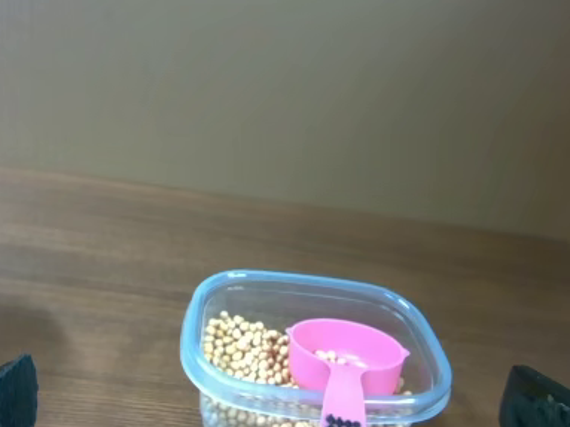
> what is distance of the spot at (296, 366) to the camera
~301 millimetres.
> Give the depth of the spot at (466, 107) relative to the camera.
~615 millimetres.
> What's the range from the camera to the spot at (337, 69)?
~578 millimetres.
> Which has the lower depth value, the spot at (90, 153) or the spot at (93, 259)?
The spot at (93, 259).
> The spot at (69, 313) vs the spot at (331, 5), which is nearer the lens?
The spot at (69, 313).
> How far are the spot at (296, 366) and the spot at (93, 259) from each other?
~243 millimetres.
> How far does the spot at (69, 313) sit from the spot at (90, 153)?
~276 millimetres.
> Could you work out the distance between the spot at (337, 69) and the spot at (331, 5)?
~72 millimetres.
